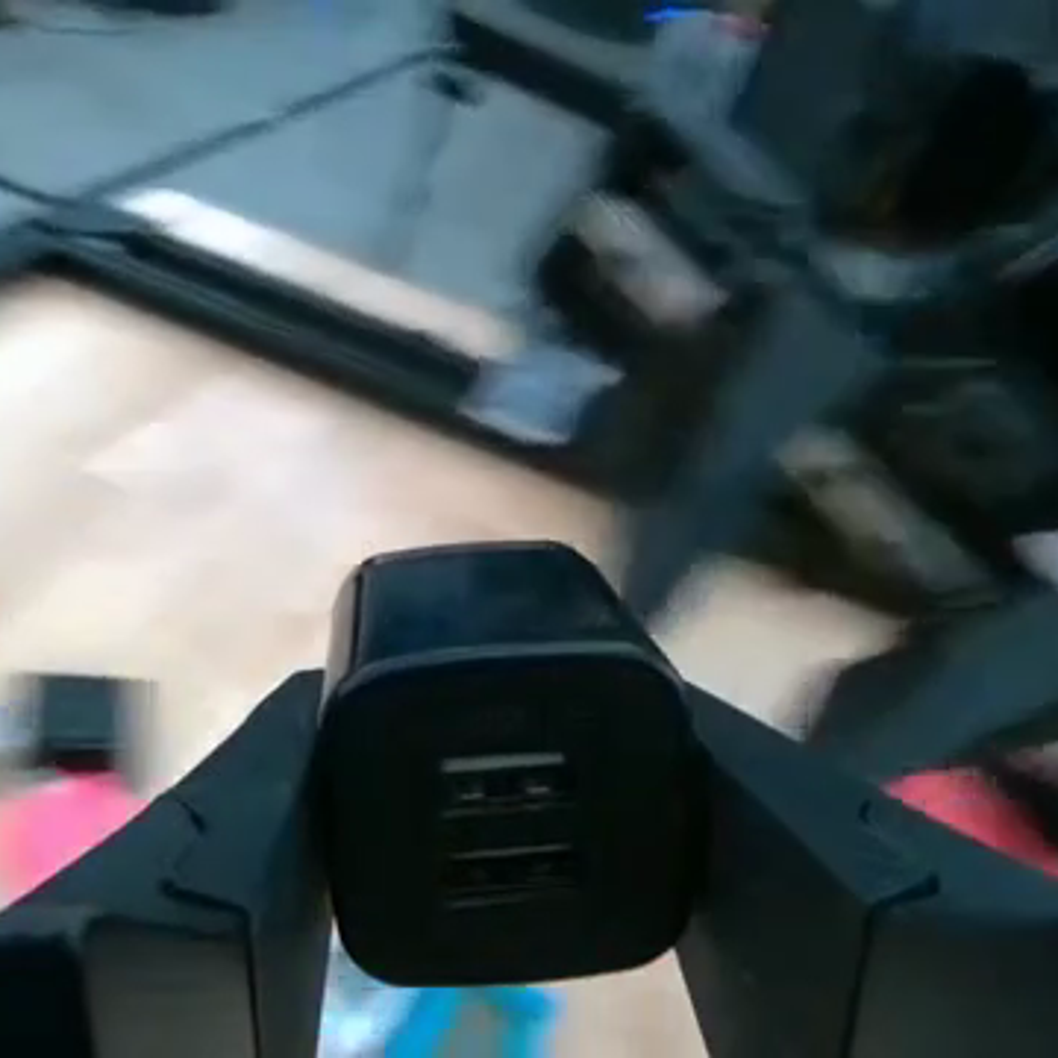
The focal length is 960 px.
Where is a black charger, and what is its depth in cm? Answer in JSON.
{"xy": [506, 759], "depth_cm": 8.1}
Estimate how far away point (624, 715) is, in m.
0.081
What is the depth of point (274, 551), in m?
0.432
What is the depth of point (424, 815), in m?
0.082
